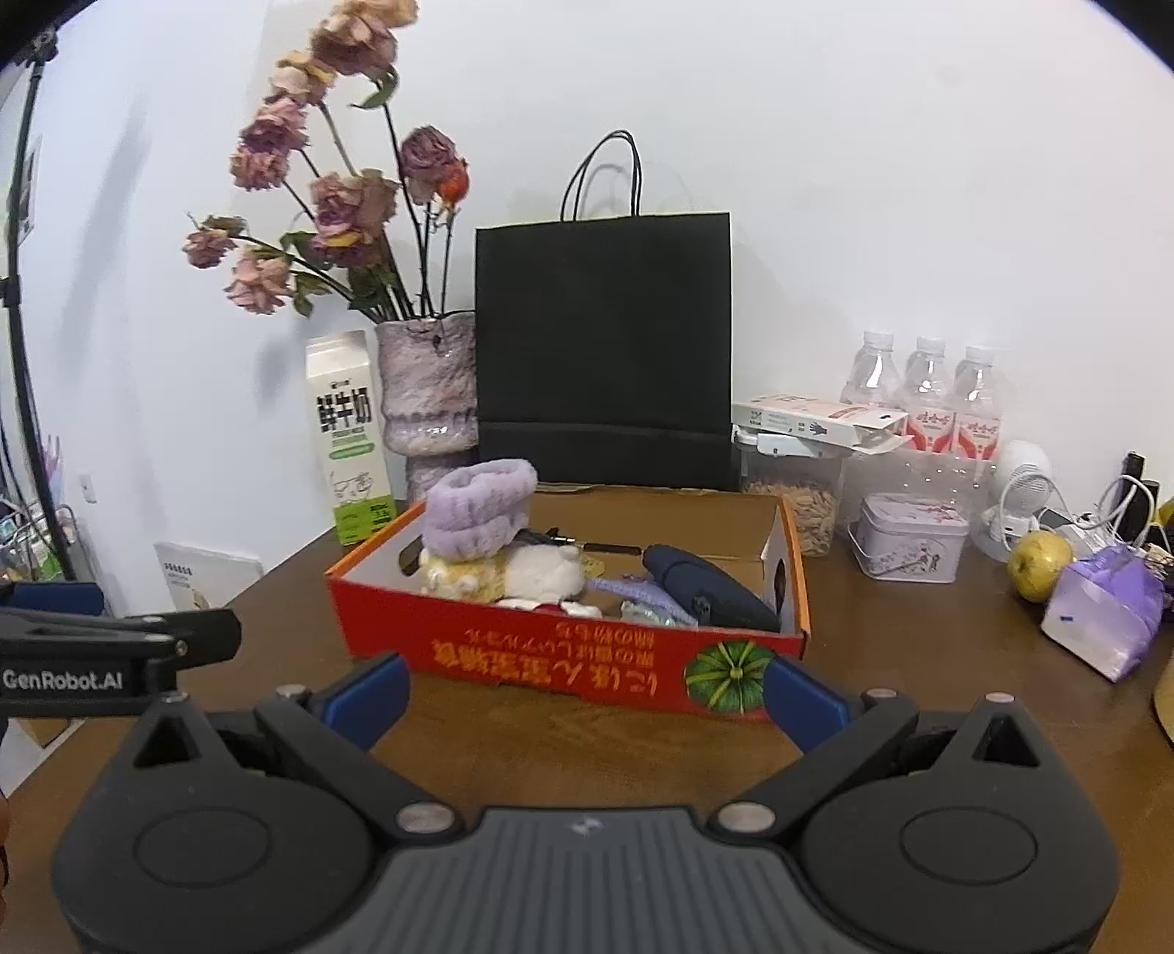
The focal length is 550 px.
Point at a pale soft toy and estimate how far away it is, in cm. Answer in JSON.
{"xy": [548, 574], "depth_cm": 42.8}
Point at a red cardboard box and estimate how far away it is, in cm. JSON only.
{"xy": [601, 660], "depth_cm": 32.1}
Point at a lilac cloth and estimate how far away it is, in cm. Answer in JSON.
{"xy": [478, 508], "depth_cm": 36.8}
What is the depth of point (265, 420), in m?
0.757
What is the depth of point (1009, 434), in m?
0.485
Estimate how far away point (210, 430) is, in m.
0.802
